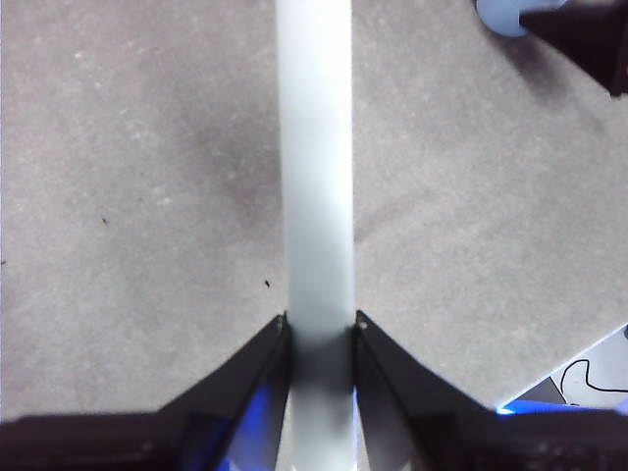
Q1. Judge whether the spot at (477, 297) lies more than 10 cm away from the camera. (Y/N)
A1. Y.

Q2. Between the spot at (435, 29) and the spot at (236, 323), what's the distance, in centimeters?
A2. 28.2 cm.

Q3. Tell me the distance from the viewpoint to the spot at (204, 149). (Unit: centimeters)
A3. 33.4 cm.

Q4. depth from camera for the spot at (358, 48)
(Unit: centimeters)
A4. 36.0 cm.

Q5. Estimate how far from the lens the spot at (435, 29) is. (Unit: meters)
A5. 0.368 m.

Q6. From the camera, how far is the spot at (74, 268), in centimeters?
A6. 31.1 cm.

